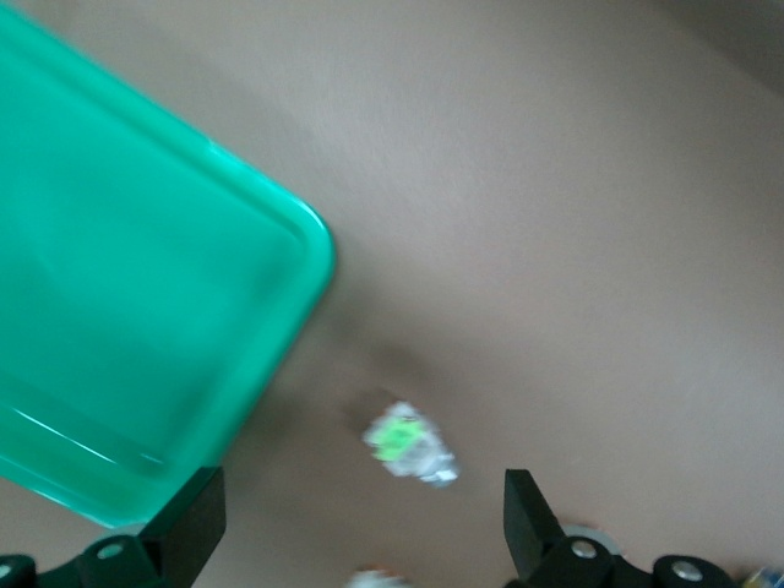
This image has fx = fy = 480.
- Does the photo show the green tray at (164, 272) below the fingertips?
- no
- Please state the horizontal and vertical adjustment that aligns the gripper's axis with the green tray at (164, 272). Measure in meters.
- left 0.151 m; up 0.066 m
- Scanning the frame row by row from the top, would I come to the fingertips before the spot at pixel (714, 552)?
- yes
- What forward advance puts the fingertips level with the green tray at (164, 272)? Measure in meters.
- approximately 0.172 m
